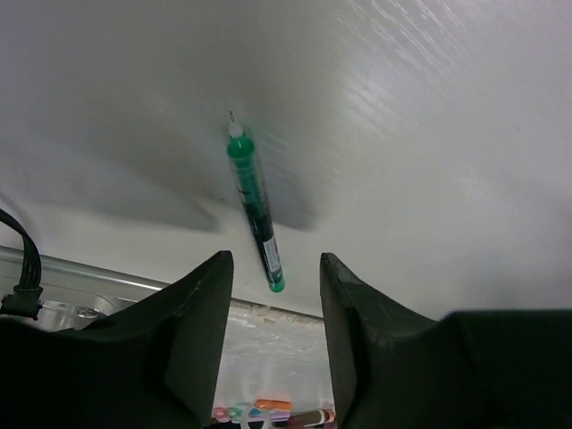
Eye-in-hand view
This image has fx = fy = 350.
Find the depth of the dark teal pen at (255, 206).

Maybe 13.7 centimetres.

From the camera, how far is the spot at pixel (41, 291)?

Approximately 17.6 centimetres.

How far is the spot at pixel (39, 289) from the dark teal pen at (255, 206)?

I get 12.4 centimetres.

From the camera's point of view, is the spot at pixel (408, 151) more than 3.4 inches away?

yes

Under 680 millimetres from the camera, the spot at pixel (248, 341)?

yes

